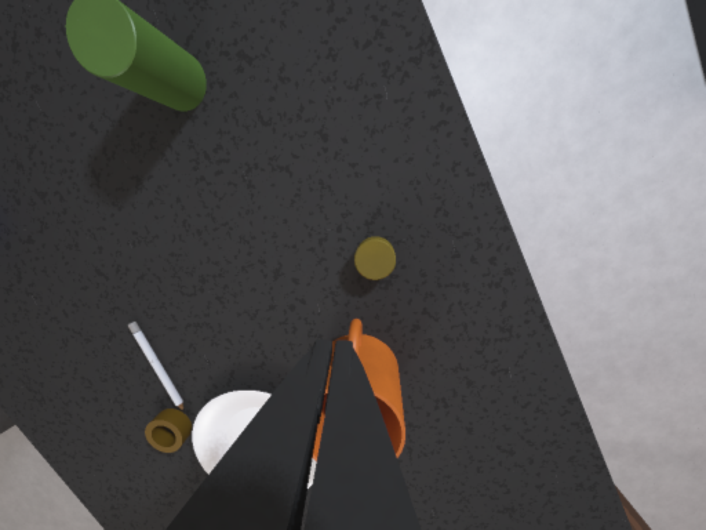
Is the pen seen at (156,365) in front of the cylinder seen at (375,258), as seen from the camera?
no
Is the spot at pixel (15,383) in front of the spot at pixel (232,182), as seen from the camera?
no
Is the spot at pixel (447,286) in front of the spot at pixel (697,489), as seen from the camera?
yes
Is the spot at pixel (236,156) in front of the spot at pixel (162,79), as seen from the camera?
no
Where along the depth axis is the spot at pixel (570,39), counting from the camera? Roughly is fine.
approx. 0.99 m
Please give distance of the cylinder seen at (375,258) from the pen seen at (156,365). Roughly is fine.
approx. 0.29 m
